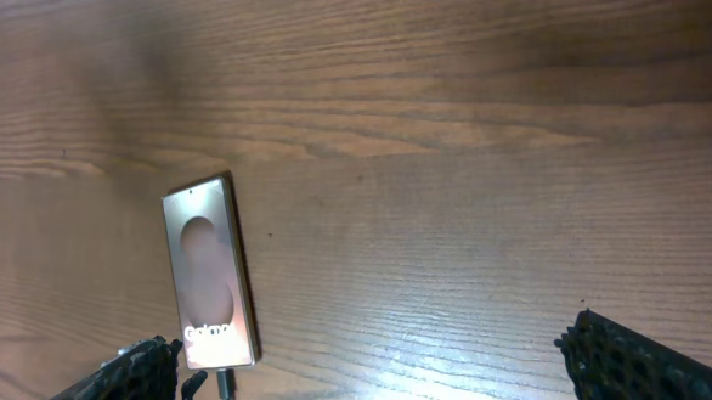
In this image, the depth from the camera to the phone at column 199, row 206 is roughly 35 cm.
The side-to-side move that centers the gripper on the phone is 14 cm left.
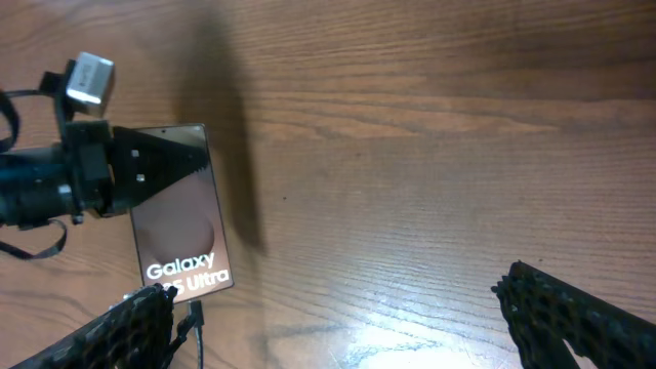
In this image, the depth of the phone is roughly 31 cm.
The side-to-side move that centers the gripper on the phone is 14 cm left.
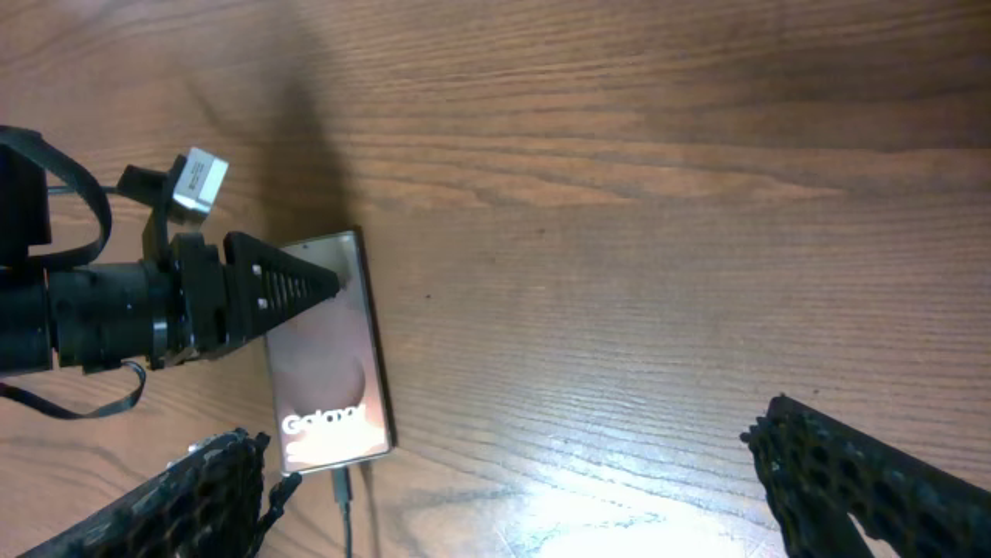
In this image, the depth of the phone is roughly 37 cm.
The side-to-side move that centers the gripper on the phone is 12 cm left.
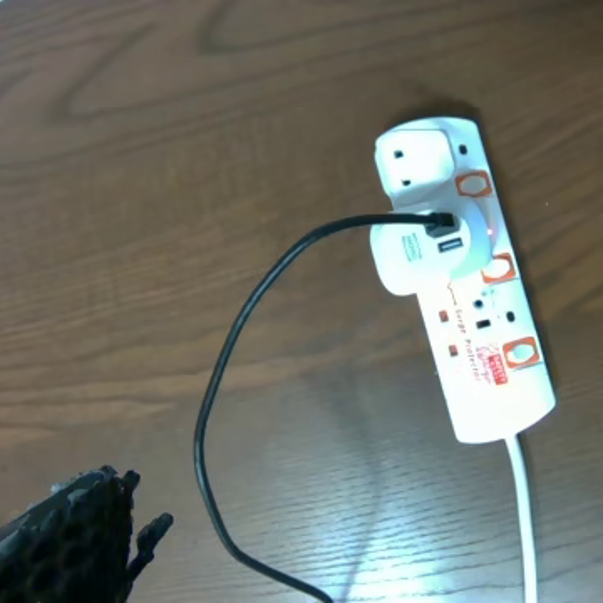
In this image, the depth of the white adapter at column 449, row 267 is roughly 31 cm.
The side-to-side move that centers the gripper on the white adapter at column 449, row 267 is 4 cm right.
